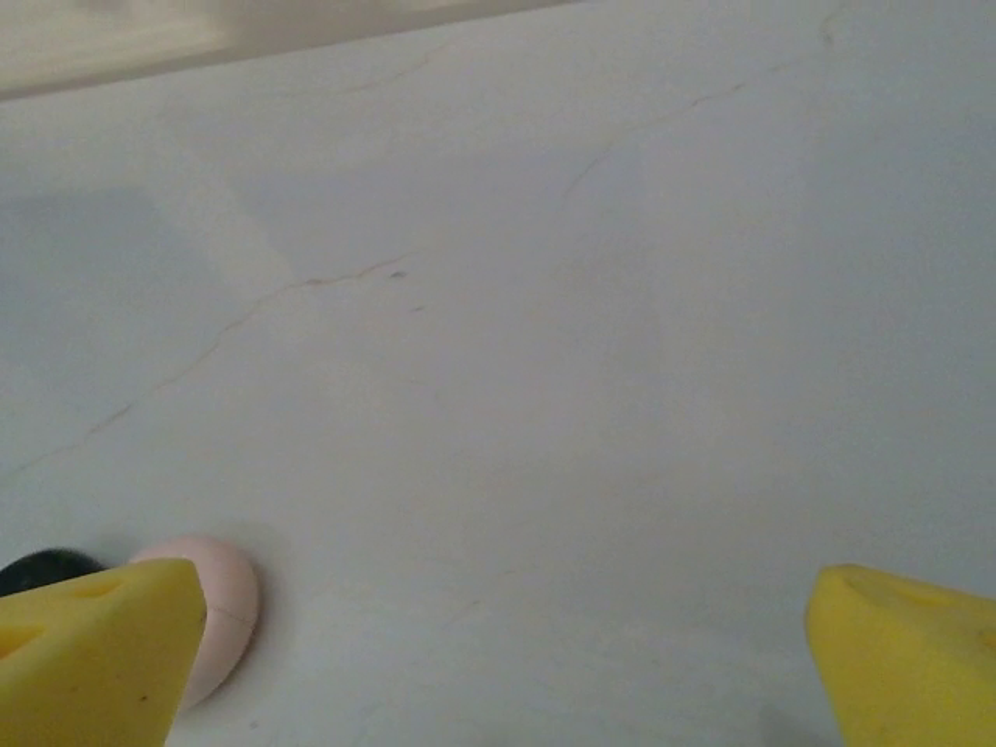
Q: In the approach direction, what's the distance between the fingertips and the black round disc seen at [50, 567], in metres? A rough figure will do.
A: 0.07
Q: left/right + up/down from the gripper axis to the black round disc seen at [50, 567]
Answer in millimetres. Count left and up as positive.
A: [140, -66]
